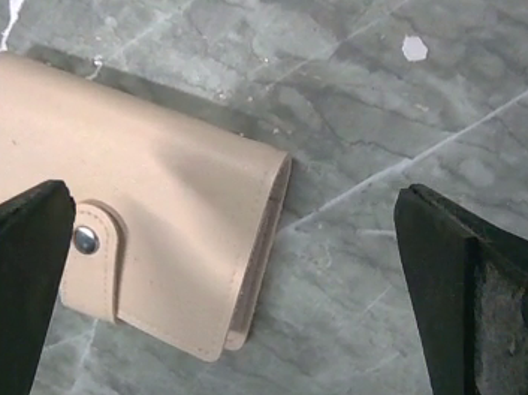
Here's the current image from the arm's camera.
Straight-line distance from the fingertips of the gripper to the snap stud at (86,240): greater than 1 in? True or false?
true
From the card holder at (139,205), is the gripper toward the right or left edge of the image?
right
